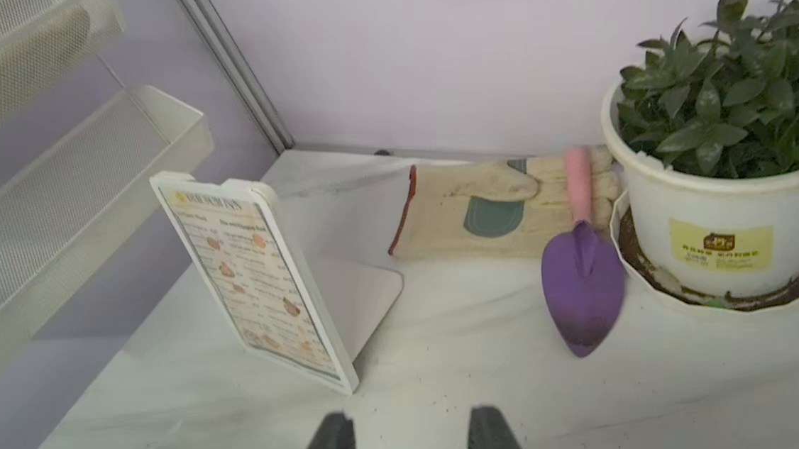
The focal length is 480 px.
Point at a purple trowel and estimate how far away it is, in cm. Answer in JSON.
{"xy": [581, 264], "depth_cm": 42.9}
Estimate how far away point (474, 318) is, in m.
0.47
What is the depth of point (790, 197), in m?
0.30
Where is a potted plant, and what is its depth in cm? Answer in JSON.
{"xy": [742, 118], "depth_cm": 28.2}
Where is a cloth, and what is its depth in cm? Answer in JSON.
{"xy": [492, 207], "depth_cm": 54.6}
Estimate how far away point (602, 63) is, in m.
0.49
